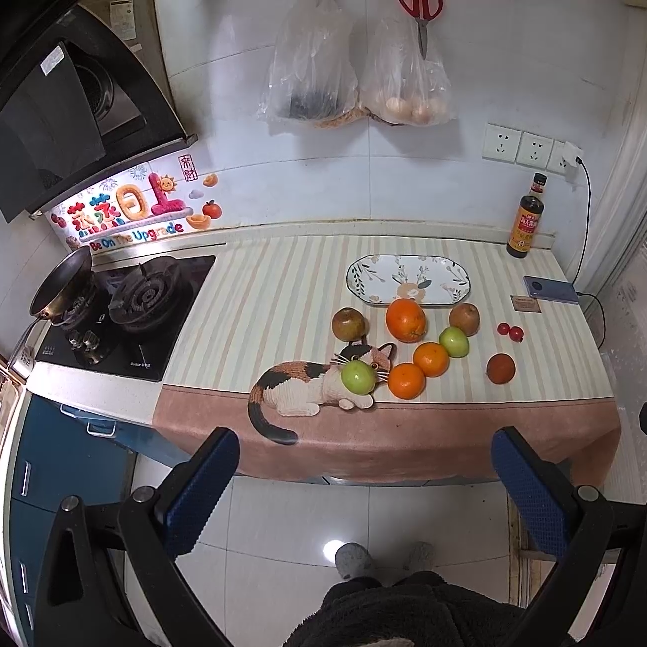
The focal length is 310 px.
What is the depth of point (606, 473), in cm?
52.5
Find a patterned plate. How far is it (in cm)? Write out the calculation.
Location: (377, 277)
Opposite edges: (346, 279), (469, 280)
Size in pixels = √((469 − 346)² + (280 − 279)²) = 123 px
Actual size ≈ 28.0 cm
Depth = focal length × actual size / size in pixels = 310 × 28.0 / 123 = 70.6 cm
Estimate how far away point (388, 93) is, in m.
0.416
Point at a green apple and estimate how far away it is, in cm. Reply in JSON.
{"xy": [455, 343], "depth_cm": 54.8}
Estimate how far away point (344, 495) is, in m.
1.115
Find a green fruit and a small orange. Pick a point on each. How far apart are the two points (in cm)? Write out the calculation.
Green fruit: pixel (358, 377), depth ≈ 51.1 cm
Small orange: pixel (407, 381), depth ≈ 50.6 cm
Gap in the image plane ≈ 8.4 cm
Depth gap = 51.1 − 50.6 = 0.5 cm
Straight-line distance = √(gap in the image plane² + depth gap²) = √(8.4² + 0.5²) = 8.4 cm
